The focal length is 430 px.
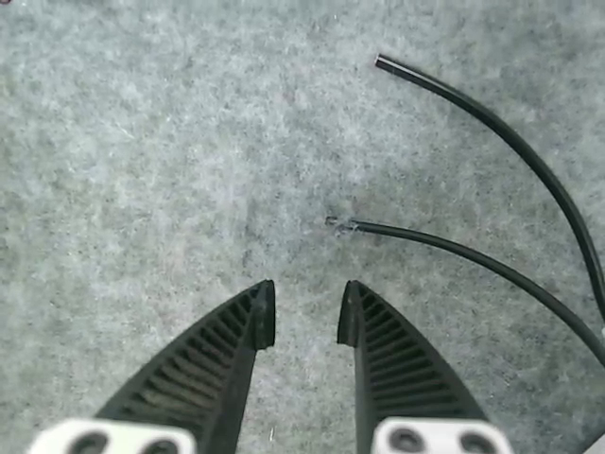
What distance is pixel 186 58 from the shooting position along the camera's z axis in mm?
157

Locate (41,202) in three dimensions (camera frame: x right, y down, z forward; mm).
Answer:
(-96, -8, 161)

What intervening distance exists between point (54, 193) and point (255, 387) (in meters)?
0.104

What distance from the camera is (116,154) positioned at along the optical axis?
159 mm

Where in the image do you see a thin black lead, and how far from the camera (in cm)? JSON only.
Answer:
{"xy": [454, 249], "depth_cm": 15.8}

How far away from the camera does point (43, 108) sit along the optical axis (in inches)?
6.25

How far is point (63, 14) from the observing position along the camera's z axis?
0.515 feet

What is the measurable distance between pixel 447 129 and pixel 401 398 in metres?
0.104

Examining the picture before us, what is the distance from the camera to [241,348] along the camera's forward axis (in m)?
0.102

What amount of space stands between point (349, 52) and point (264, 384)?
0.415 ft

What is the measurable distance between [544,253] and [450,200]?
3.9 cm

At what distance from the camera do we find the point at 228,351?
3.91 inches

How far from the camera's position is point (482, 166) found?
0.156 m

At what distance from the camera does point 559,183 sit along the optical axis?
0.155m

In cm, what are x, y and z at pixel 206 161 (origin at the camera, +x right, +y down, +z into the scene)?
(-3.4, -2.3, 15.9)
